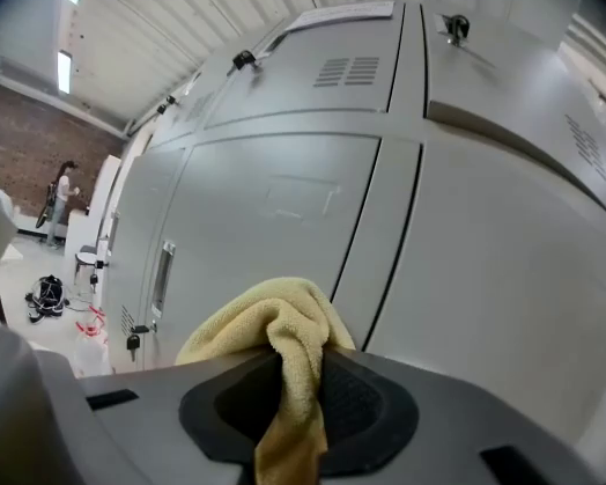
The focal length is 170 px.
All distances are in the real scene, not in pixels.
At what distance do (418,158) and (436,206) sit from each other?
0.130 ft

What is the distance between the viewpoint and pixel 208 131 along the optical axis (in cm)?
22.7

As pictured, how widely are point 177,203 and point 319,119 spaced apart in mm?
212

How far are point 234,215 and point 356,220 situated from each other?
114 mm

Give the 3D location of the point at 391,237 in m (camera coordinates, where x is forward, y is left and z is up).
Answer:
(0.107, -0.057, 0.004)

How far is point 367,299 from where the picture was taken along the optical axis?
0.105m

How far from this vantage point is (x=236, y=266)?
0.150 m

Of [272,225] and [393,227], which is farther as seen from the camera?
[272,225]

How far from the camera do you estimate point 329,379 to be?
0.078m

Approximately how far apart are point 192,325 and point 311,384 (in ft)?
0.490

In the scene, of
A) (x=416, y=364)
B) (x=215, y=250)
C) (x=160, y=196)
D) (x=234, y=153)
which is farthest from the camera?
(x=160, y=196)

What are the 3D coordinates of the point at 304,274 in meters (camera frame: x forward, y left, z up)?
(0.124, -0.001, -0.023)

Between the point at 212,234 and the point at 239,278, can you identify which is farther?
the point at 212,234

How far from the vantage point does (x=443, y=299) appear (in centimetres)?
8.6

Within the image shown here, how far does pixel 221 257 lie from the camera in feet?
0.525

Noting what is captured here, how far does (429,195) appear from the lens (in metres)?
0.102

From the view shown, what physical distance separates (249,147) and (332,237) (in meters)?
0.140

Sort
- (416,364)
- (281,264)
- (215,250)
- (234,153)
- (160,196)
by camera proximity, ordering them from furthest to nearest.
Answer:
(160,196) → (234,153) → (215,250) → (281,264) → (416,364)

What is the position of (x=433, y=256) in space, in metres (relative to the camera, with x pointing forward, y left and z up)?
(0.094, -0.081, -0.007)

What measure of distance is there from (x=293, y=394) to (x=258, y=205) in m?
0.147

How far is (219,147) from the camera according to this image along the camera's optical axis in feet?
0.664

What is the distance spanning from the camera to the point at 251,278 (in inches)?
5.56
